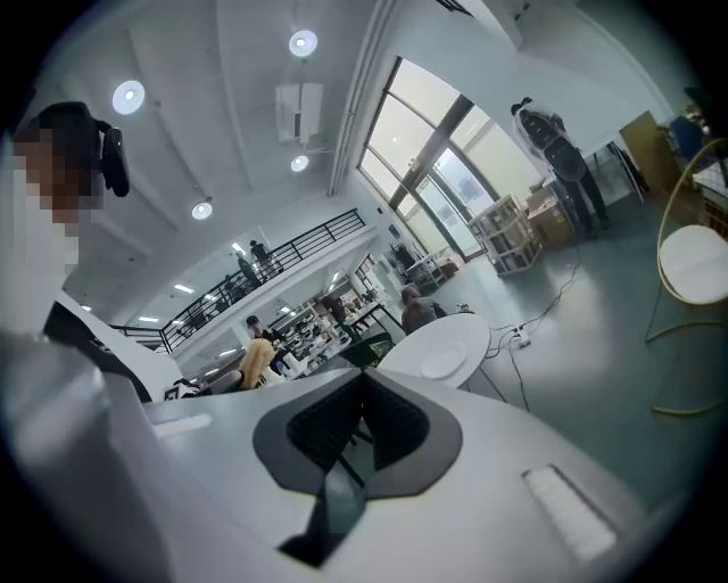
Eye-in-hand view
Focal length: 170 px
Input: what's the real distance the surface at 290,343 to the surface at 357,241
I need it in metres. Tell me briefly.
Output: 4.02 m or so.
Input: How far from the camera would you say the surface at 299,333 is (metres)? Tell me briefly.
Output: That's 5.07 m.
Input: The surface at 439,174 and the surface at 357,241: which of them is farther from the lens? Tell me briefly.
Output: The surface at 357,241 is the more distant one.
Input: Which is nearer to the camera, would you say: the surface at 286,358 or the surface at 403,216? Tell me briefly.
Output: That's the surface at 286,358.
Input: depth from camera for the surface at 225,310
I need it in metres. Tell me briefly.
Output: Close to 4.30 m.
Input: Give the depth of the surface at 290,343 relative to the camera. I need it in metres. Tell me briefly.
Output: 4.92 m from the camera.
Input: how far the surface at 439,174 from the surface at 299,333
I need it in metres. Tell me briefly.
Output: I'd say 5.87 m.
